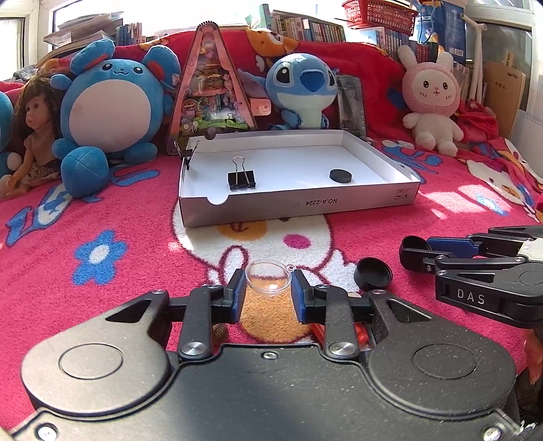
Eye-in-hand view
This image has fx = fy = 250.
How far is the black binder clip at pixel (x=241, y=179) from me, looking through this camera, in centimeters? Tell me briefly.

Around 32.3 cm.

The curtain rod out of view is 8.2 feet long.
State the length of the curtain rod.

8.2 feet

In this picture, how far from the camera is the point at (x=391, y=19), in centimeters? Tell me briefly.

Around 49.0 cm.

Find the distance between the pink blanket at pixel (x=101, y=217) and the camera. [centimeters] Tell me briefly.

Close to 25.9 cm.

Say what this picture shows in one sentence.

A black robot gripper is in front of a white open box on a bright pink patterned blanket, with plush toys and books behind it.

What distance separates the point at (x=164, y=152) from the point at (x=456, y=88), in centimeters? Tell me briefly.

71.2 cm or so.

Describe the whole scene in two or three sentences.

A bright pink blanket with flower and cartoon patterns covers the surface, and a shallow white box with a black binder clip and a black disc inside sits on it. Behind the box are blue plush toys, a pink and white rabbit plush, a doll and a triangular display, with books further back. One black gripper reaches in from the bottom and another black gripper is at the right.

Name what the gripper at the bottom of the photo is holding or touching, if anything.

A small clear round object

